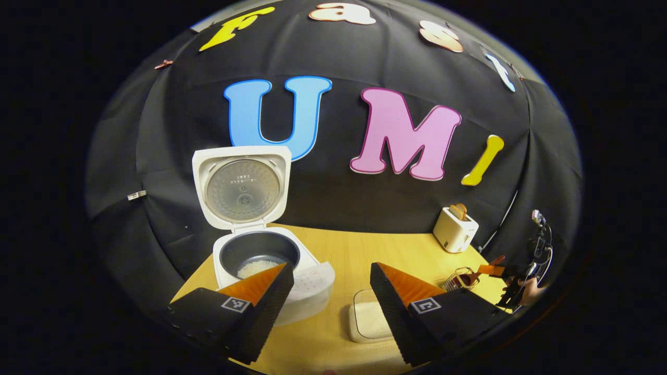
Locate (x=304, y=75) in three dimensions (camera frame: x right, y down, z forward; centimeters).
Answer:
(-7.9, -37.2, 35.4)

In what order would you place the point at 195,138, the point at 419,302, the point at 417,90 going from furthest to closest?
the point at 195,138 > the point at 417,90 > the point at 419,302

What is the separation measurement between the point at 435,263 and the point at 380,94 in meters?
0.71

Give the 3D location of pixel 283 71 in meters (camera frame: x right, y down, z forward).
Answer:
(-0.143, -0.398, 0.342)

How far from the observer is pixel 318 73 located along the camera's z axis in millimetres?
350

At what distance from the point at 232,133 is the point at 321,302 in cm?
57.8

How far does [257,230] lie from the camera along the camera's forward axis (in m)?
0.43

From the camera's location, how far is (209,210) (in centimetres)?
33.9

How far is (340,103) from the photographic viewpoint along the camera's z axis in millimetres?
403

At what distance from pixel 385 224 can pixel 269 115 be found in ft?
2.10

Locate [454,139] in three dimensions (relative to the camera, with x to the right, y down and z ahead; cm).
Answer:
(41.1, -20.4, 43.0)

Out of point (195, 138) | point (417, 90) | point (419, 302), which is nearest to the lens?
point (419, 302)

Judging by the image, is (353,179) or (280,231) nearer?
(280,231)

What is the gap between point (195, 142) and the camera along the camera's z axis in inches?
17.28

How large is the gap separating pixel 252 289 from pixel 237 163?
0.33 m

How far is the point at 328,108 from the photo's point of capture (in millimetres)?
412

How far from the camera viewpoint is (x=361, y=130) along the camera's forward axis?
1.473 feet

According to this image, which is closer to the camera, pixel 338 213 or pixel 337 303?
pixel 337 303

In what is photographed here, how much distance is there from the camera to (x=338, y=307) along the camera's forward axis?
13.65 inches

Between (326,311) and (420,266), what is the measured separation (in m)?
0.40

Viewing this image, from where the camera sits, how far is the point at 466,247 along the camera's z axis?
0.54 m

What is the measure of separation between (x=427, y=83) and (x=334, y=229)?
719mm
